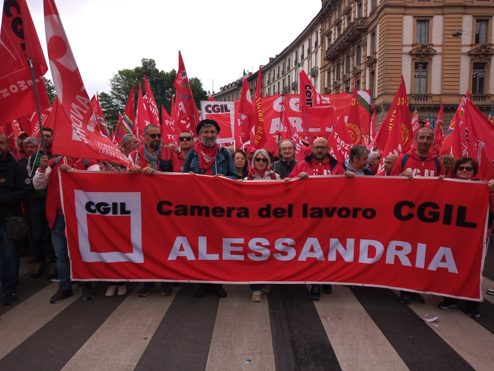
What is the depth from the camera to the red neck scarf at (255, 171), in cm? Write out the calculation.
Opposite edges: (249, 171), (265, 172)
Physical span parallel to the image plane: about 22.7 cm
Apparent span = sqrt((265 - 249)^2 + (172 - 171)^2) = 16 px
Focal length: about 330 px
Distance from the camera = focal length * physical span / apparent span = 330 * 22.7 / 16 = 468.2 cm
